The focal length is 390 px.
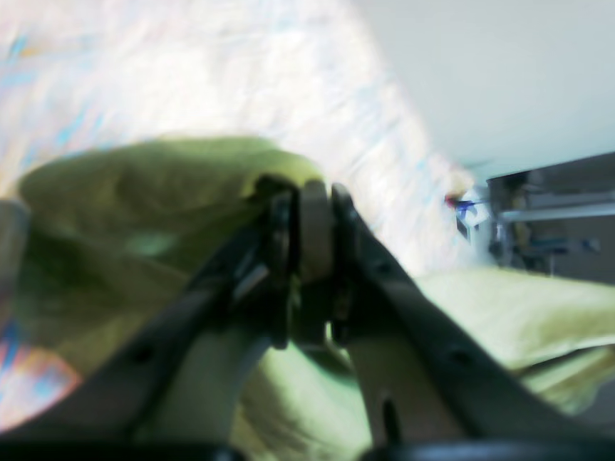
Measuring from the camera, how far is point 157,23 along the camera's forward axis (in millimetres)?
308

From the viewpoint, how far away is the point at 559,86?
685 millimetres

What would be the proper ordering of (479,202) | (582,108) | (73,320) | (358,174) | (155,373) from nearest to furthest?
1. (155,373)
2. (73,320)
3. (358,174)
4. (582,108)
5. (479,202)

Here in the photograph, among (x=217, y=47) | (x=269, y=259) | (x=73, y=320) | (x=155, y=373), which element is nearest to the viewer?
(x=155, y=373)

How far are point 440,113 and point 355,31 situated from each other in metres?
0.27

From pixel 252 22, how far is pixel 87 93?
22.0 cm

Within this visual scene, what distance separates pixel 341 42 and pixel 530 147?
531mm

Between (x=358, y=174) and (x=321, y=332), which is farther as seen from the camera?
(x=358, y=174)

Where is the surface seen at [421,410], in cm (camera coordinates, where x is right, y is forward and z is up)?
(1.9, 6.4, -3.0)

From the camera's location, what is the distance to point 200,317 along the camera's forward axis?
73 mm

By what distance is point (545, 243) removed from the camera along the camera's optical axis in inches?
74.82

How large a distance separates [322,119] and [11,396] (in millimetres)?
413

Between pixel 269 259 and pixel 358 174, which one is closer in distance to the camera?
pixel 269 259

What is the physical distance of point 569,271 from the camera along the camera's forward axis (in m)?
1.86

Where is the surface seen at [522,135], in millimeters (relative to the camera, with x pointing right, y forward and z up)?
(459, 817, 204)

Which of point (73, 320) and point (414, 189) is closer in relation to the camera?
point (73, 320)

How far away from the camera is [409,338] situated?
68 mm

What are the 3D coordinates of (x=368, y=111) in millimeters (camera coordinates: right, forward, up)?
(97, 616, 190)

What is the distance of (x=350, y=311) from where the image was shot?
3.83 inches

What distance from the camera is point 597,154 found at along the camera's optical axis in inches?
33.23

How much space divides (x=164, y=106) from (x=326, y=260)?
10.08 inches

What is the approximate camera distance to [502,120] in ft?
2.57

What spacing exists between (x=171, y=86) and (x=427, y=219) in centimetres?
60.8
